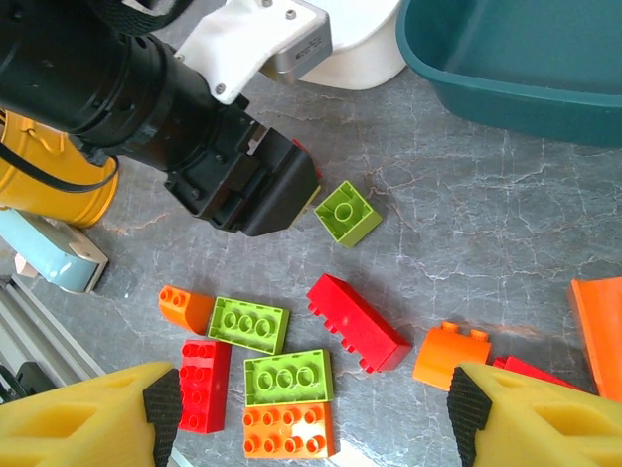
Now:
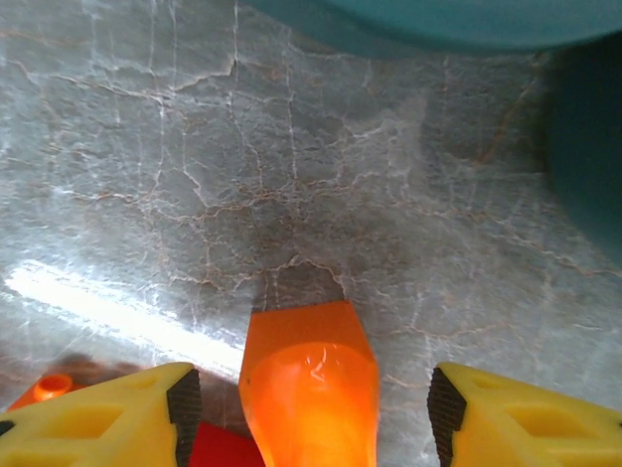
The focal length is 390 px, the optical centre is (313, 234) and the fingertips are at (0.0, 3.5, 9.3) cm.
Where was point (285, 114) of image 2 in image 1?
[575, 184]
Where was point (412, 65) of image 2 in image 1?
out of view
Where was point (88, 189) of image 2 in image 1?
[470, 229]
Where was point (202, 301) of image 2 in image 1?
[532, 285]
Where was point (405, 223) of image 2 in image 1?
out of view
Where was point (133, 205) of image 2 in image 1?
[492, 235]
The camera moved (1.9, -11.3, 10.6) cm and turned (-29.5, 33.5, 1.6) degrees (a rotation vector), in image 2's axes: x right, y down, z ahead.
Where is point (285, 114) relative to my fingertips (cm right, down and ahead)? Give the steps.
Match in image 1: (575, 184)
Lens distortion: small
Without the rotation = (575, 184) rotated by (29.5, -33.5, -1.6) degrees = (330, -32)
Shift in y = -32 - 114 = -146 px
Pixels from centre = -32 - 234 = -266 px
Depth = (focal length × move down - pixels from centre × move ahead) / shift = (390 × (-11.3) - (-266) × 10.6) / (-146) = (-4407 - (-2819.6)) / (-146) = -1587.4 / (-146) = 10.9 cm
Right of the camera = (x - centre x) × depth / focal length = (285 - 313) × 10.9 / 390 = -0.8 cm
Down from the camera = (y - centre y) × depth / focal length = (114 - 234) × 10.9 / 390 = -3.4 cm
From the fingertips = (right, down, depth) - fingertips = (-0.8, -3.4, 10.9) - (0.0, 3.5, 9.3) = (-0.8, -6.9, 1.6) cm
Between the fingers? no
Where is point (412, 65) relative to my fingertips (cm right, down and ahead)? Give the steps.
Match in image 1: out of view, so can't triangulate
Depth by eye ≈ 10.9 cm
Right of the camera = (x - centre x) × depth / focal length = (412 - 313) × 10.9 / 390 = 2.8 cm
Down from the camera = (y - centre y) × depth / focal length = (65 - 234) × 10.9 / 390 = -4.7 cm
From the fingertips = (right, down, depth) - fingertips = (2.8, -4.7, 10.9) - (0.0, 3.5, 9.3) = (2.8, -8.2, 1.6) cm
Between the fingers? no
